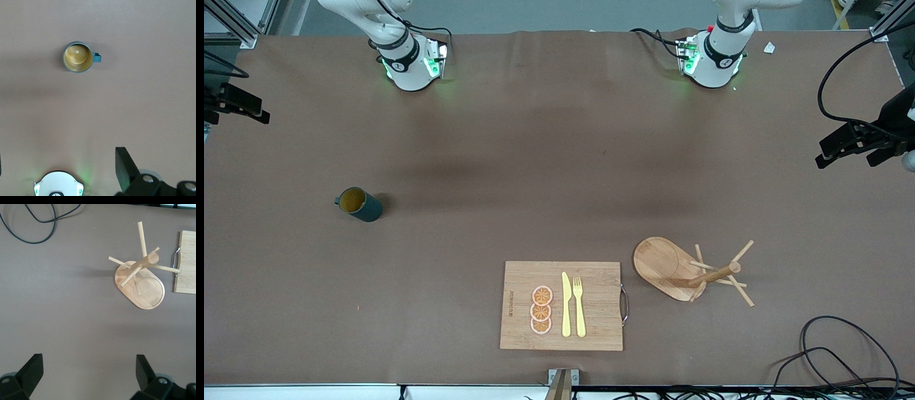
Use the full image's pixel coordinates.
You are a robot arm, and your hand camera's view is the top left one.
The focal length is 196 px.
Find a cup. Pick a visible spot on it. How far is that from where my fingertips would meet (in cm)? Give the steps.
Where the fingertips would meet: pixel (57, 151), depth ≈ 16.4 cm
Cup: pixel (78, 57), depth ≈ 61.1 cm
Forward = object depth - fingertip depth = 61.1 - 16.4 = 44.7 cm
Right of the fingertips ≈ 3.4 cm
Down from the fingertips ≈ -13.1 cm
Distance = √(forward² + right² + down²) = √(44.7² + 3.4² + (-13.1)²) = 46.7 cm
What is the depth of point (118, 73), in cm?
62.7
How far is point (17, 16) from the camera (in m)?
0.58
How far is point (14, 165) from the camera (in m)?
0.73
